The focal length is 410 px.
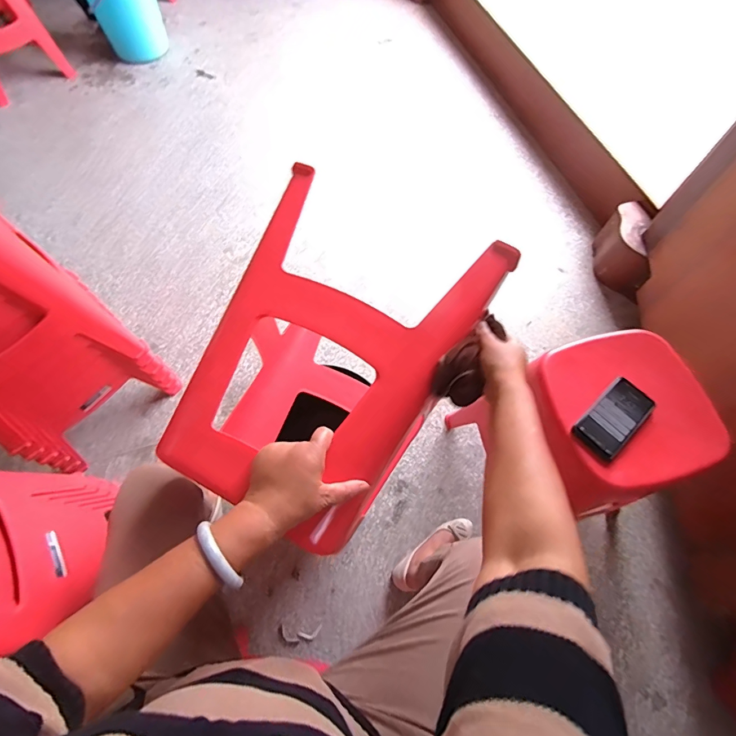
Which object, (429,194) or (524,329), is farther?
(429,194)

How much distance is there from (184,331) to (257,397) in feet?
2.05

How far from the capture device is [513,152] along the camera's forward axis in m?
1.76

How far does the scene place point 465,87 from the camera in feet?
6.47

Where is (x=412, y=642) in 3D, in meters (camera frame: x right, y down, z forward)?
(0.057, 0.354, 0.526)

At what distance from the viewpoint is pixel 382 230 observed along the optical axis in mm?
1622

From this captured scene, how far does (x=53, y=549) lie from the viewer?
67.0cm

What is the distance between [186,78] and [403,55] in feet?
3.61

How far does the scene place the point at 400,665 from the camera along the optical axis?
49.7 cm

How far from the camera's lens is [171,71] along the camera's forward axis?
1890 millimetres

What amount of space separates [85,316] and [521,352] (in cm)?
85.4

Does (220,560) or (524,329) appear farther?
(524,329)

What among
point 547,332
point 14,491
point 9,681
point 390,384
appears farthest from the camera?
point 547,332

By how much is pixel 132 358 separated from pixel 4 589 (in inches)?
21.53

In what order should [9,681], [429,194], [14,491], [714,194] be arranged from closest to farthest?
1. [9,681]
2. [14,491]
3. [714,194]
4. [429,194]

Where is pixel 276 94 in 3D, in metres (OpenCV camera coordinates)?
(-0.414, -1.237, 1.843)

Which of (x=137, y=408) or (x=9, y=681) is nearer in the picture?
(x=9, y=681)

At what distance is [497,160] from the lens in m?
1.75

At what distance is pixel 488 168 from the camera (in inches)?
68.42

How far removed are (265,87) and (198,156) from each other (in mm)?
544

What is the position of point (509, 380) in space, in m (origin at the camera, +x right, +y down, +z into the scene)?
(0.170, 0.015, 0.497)

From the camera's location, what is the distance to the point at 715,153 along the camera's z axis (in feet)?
3.66

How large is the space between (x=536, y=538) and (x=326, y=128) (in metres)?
1.89
